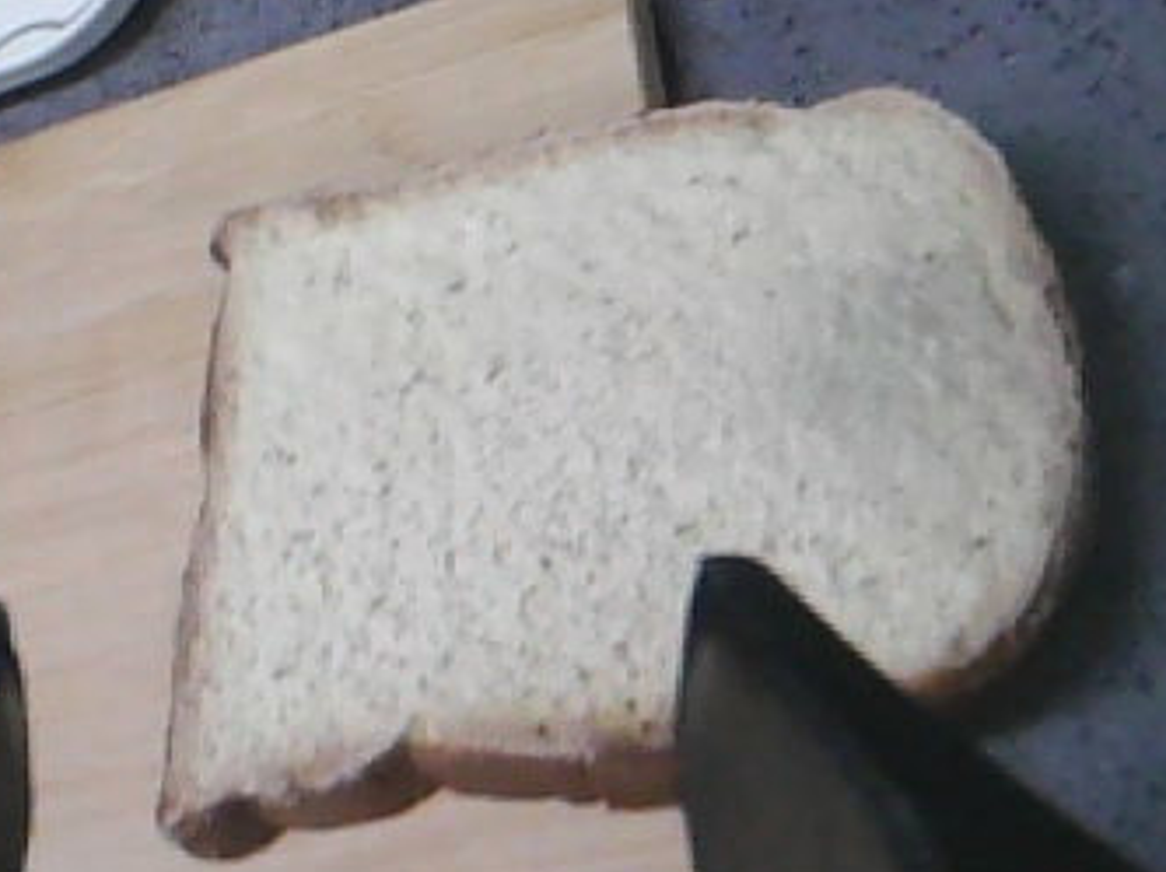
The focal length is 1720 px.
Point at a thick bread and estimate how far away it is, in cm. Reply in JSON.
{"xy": [547, 372], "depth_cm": 27.0}
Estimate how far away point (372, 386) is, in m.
0.284
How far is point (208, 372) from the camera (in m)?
0.300
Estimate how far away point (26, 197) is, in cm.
36.9
